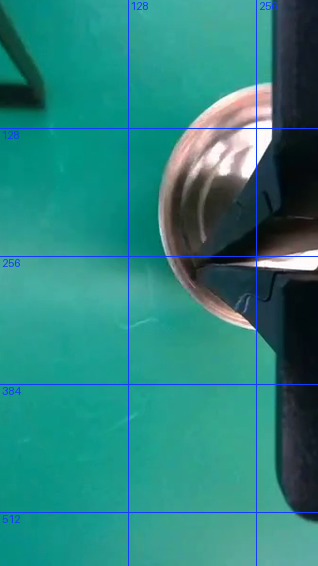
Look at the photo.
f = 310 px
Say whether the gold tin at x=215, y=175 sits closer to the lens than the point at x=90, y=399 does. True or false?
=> True.
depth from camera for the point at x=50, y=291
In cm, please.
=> Around 14.9 centimeters.
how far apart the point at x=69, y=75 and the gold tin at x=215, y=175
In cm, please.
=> Around 7.9 centimeters.
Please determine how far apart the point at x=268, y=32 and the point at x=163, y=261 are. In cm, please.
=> Around 11.4 centimeters.
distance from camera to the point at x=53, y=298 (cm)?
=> Around 14.9 centimeters.
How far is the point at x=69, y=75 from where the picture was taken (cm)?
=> Around 13.7 centimeters.
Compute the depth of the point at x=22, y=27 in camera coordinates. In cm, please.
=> Around 13.4 centimeters.
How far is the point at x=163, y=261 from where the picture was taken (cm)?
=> Around 15.0 centimeters.
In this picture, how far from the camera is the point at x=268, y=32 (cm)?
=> Around 13.9 centimeters.
